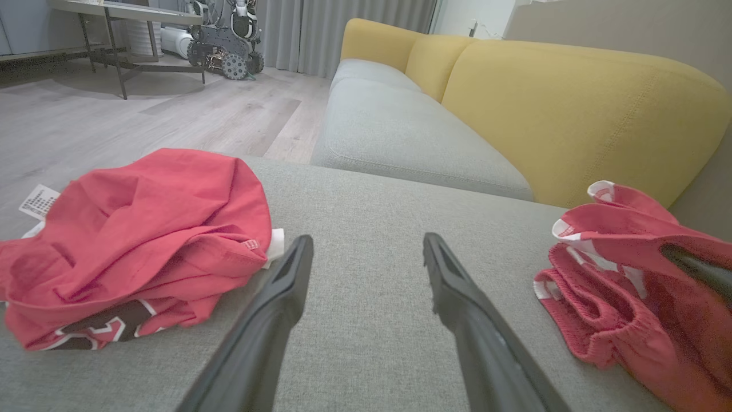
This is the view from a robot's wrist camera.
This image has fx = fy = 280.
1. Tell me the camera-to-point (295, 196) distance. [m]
Approximately 0.356 meters.
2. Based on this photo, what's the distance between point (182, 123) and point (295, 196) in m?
Approximately 1.420 meters.
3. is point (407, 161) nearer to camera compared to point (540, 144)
Yep.
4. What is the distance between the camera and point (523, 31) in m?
Approximately 1.439 meters.
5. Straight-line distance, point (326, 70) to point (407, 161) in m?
Approximately 3.164 meters.
